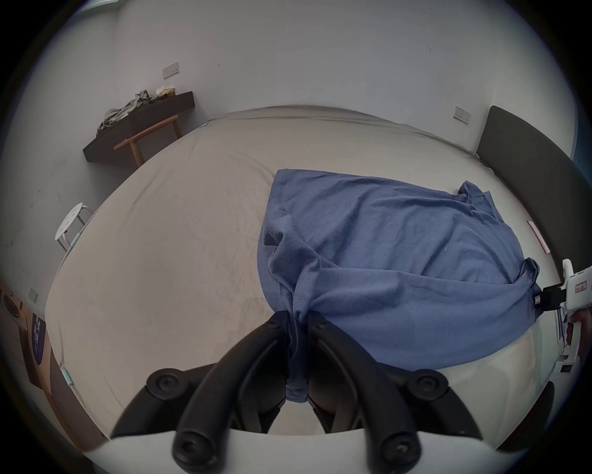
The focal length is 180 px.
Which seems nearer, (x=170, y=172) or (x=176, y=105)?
(x=170, y=172)

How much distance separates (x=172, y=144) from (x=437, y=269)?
100.4cm

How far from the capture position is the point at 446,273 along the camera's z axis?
0.627 ft

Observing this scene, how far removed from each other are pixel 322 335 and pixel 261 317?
0.360 ft

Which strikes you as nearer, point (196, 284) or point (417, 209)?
point (196, 284)

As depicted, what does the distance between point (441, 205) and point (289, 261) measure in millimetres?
367

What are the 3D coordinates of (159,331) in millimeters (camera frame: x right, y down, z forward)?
(-163, 111, 147)

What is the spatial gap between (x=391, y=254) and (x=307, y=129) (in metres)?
0.580

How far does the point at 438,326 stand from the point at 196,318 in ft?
0.903

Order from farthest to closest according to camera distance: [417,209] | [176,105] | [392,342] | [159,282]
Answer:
[176,105] → [417,209] → [159,282] → [392,342]

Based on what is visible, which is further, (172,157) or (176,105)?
(176,105)

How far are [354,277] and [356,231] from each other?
0.093m

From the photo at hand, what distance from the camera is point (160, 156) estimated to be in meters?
0.514

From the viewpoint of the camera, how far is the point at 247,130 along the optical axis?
59.1 cm

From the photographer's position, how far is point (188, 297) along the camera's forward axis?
179mm

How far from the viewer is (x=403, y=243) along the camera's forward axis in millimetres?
229

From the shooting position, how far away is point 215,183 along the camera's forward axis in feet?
1.097

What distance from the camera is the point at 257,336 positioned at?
0.254ft

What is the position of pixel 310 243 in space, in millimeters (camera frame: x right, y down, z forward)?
(17, 8, 226)

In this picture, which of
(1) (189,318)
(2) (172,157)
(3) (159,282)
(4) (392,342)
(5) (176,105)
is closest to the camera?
(4) (392,342)

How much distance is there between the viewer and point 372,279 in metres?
0.170

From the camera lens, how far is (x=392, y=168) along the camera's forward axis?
0.393 metres

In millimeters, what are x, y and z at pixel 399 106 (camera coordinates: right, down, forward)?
(679, -866, 815)
